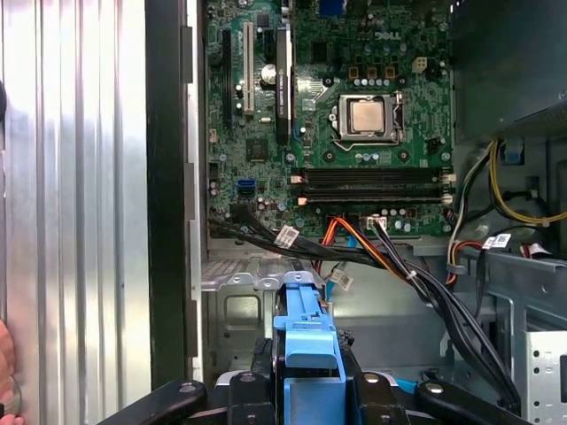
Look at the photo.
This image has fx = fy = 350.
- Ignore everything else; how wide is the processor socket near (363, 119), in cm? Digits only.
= 5.0
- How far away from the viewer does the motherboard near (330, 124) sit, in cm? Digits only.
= 35.0
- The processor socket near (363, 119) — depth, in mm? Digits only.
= 347
